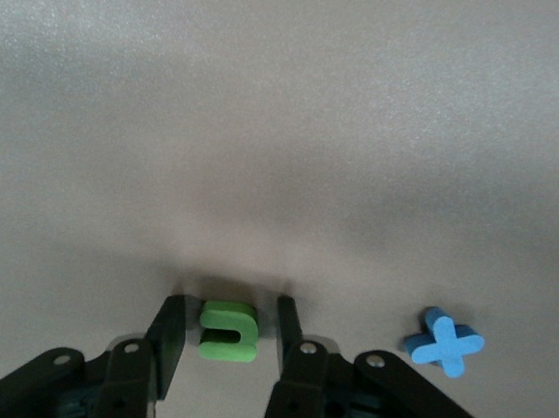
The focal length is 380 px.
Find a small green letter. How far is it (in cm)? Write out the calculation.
Pixel: (228, 340)
Opposite edges: (227, 360), (230, 302)
Span in the image = √((230 − 227)² + (360 − 302)²) = 58 px
Real span ≈ 2.3 cm
Depth = focal length × real span / span in the image = 380 × 2.3 / 58 = 15.1 cm
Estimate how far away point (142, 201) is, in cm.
14.7
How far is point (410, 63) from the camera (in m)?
0.14
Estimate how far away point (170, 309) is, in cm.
14.8
